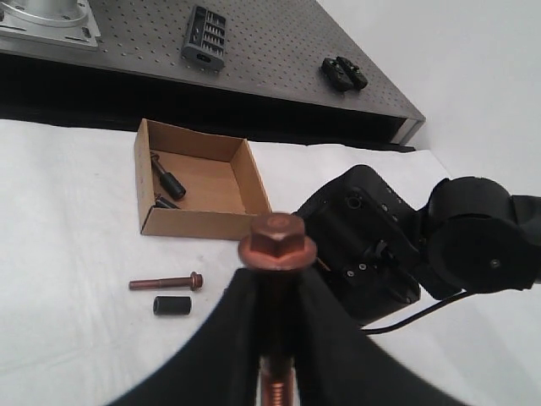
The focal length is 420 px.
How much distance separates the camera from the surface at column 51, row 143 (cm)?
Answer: 50.0 centimetres
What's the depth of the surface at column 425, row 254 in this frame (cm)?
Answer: 27.4 centimetres
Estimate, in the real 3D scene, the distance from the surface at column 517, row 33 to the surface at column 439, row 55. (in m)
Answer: 0.178 metres
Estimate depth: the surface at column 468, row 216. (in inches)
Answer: 10.1 inches
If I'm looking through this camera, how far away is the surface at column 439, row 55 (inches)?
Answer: 38.1 inches
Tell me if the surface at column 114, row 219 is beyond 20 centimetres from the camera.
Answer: yes
